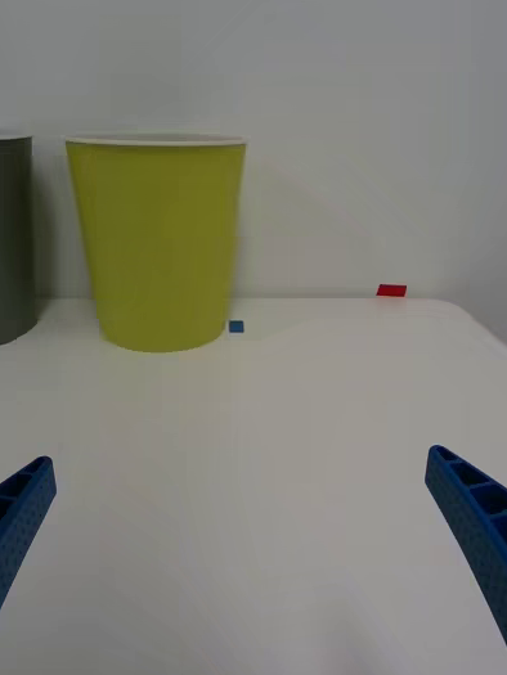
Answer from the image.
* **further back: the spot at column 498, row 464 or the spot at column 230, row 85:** The spot at column 230, row 85
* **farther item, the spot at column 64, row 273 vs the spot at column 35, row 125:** The spot at column 64, row 273
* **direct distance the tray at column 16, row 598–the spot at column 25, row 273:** Tray not visible
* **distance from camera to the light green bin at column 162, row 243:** 51 centimeters
